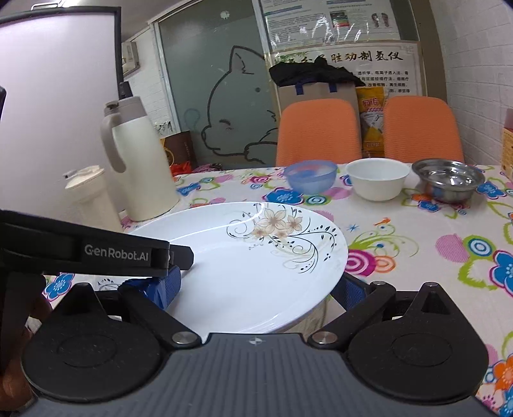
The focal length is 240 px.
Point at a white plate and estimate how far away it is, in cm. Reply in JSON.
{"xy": [268, 262], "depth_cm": 16.5}
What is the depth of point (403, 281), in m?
0.20
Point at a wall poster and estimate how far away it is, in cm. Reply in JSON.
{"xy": [294, 23], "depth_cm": 110.4}
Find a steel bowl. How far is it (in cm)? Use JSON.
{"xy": [449, 177], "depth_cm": 33.2}
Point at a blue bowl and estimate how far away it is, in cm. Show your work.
Location: (316, 181)
Opposite edges: (287, 179), (336, 176)
Size in the image = sqrt((336 - 287)^2 + (179 - 176)^2) = 49 px
Physical size: about 8.6 cm
Depth = focal length * physical size / size in the image = 240 * 8.6 / 49 = 42.1 cm
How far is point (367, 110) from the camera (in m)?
1.13
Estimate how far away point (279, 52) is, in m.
1.23
